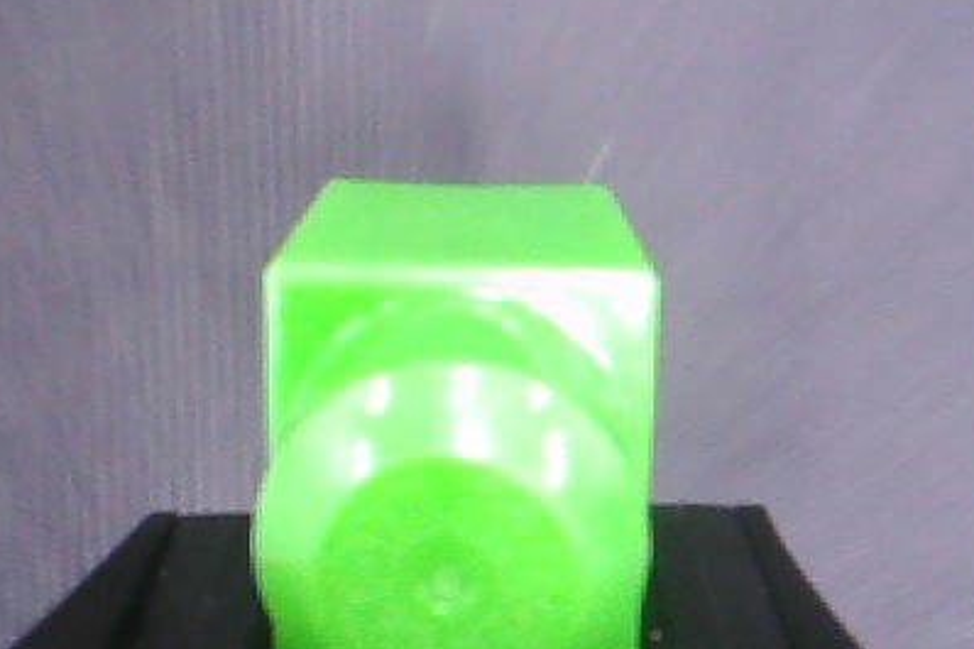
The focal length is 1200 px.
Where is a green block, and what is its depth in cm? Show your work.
Location: (466, 331)
Edges: (255, 528), (646, 544)
Size in the image = √((646 - 255)² + (544 - 528)²) = 391 px
True size ≈ 3.0 cm
Depth = focal length · true size / size in the image = 1200 · 3.0 / 391 = 9.2 cm
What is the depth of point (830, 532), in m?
0.187
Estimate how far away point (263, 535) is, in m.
0.092
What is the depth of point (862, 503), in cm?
18.5
